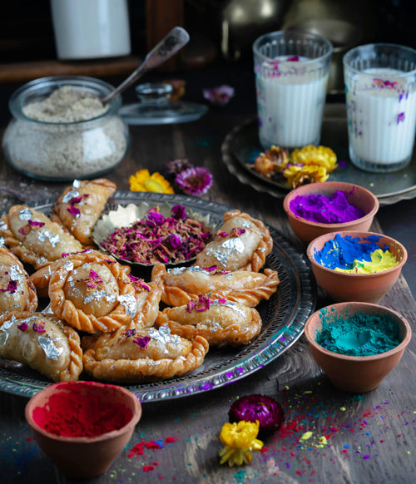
The camera sees the bowl of dried rose petals @ (153, 234) at a depth of 81.5 centimeters.
The camera sees the metal spoon at a depth of 92.4 centimeters.
Checking the small metal bowl @ (139, 214) against the terracotta bowl @ (355, 364), the one with less depth is the terracotta bowl.
Comparing the golden gujiya pastry @ (145, 356) with the glass of milk @ (291, 87), the nearer to the camera is the golden gujiya pastry.
Comparing point (263, 11) and point (359, 209), the more distant object is point (263, 11).
The camera sees point (228, 279) at a depth of 75.3 centimeters.
